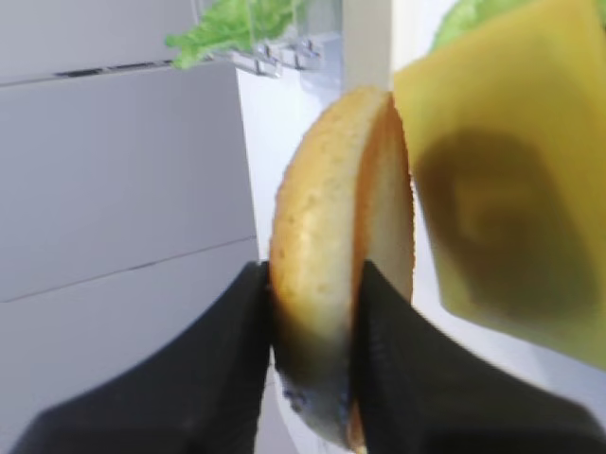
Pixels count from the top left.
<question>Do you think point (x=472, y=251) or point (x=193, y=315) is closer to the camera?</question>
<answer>Point (x=472, y=251), by the look of it.</answer>
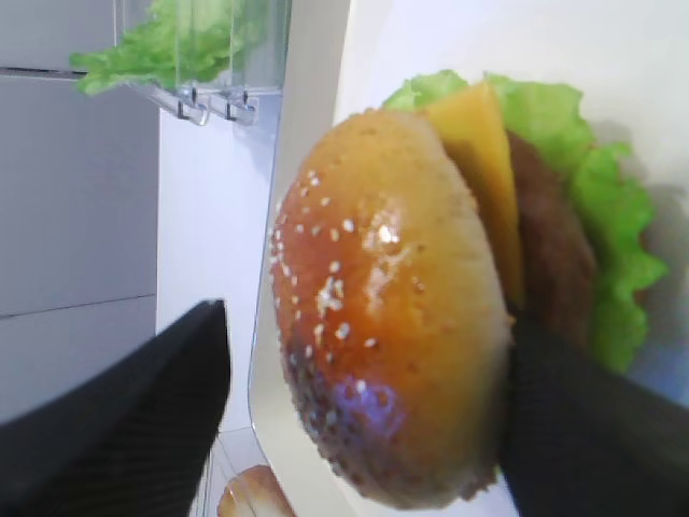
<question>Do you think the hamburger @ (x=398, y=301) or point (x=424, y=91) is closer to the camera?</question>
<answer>The hamburger @ (x=398, y=301), by the look of it.</answer>
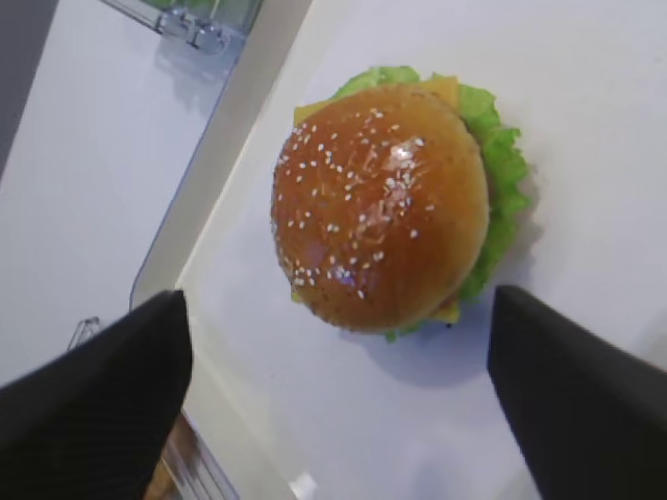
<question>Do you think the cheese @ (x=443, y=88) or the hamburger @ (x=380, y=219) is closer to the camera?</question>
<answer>The hamburger, by the look of it.</answer>
